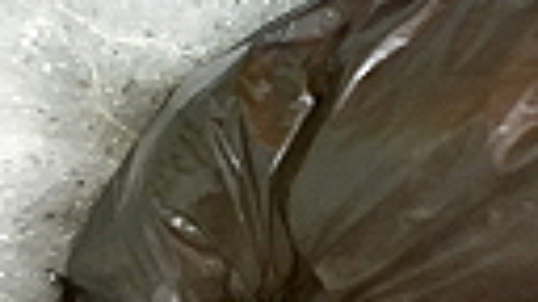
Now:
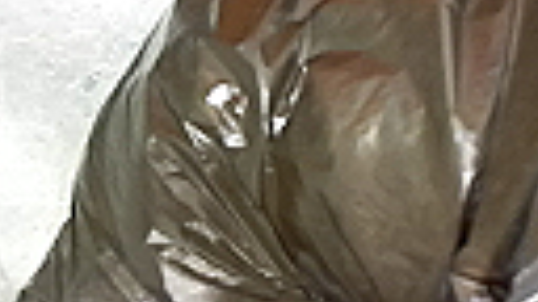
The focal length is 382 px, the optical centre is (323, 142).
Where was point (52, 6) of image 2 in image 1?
out of view
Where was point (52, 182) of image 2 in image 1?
out of view
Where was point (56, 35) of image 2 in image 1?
out of view
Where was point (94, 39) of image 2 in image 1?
out of view
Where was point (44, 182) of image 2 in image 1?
out of view
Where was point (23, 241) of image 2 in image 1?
out of view
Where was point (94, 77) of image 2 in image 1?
out of view
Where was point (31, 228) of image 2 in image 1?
out of view
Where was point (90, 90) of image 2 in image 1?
out of view
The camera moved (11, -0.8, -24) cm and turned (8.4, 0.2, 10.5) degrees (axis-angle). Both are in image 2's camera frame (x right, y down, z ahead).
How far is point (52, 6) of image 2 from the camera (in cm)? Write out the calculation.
Same point in image 1: out of view, so can't triangulate
Estimated depth ≈ 33.7 cm
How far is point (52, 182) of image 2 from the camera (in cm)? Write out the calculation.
Same point in image 1: out of view, so can't triangulate
Estimated depth ≈ 36.1 cm
